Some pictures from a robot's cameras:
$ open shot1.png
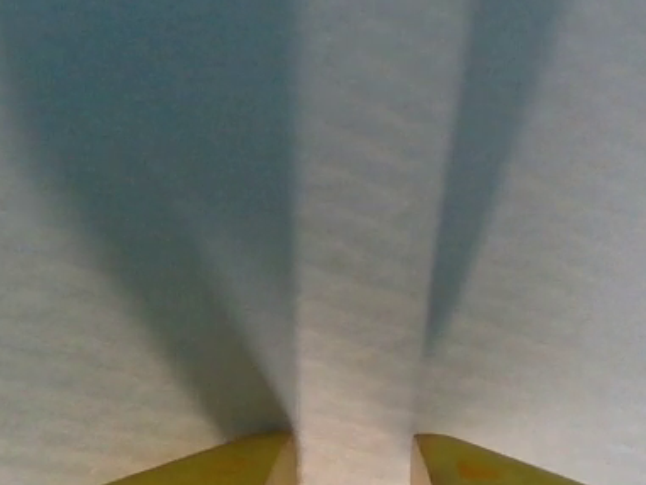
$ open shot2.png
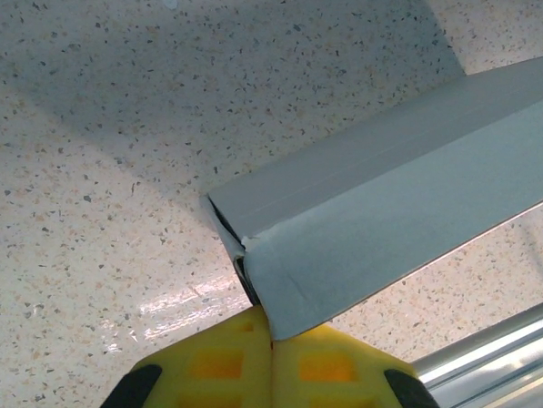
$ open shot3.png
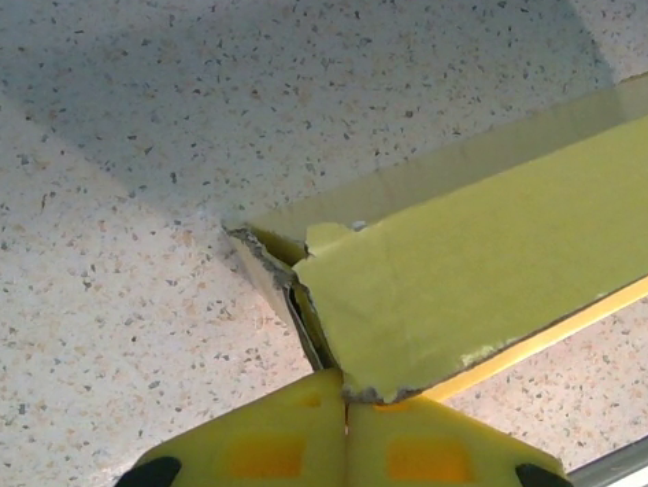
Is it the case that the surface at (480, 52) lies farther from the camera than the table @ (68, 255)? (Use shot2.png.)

yes

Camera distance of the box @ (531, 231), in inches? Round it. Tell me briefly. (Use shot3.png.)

4 inches or so.

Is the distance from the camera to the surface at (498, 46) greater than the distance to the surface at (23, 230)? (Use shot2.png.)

yes

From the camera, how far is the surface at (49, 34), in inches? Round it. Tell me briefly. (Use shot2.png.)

Estimated at 7 inches.

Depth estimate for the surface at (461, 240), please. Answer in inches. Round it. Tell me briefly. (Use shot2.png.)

Depth: 4 inches.

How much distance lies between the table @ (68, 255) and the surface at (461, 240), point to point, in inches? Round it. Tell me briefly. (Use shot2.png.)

Best guess: 8 inches.

